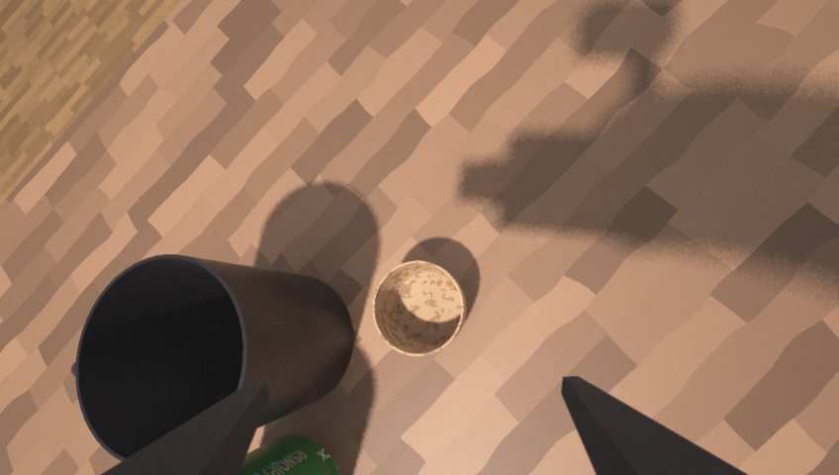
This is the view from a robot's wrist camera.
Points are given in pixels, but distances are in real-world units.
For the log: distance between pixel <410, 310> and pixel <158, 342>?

141 millimetres

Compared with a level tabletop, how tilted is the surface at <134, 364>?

90°

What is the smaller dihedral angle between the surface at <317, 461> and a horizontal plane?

90°

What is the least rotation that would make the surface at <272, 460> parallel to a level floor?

90°

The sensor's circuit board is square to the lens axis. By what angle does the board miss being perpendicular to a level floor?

73°

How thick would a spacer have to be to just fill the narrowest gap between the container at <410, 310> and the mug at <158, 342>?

27 millimetres

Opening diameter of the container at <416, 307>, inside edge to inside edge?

50 millimetres

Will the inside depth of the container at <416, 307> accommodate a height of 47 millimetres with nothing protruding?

nope

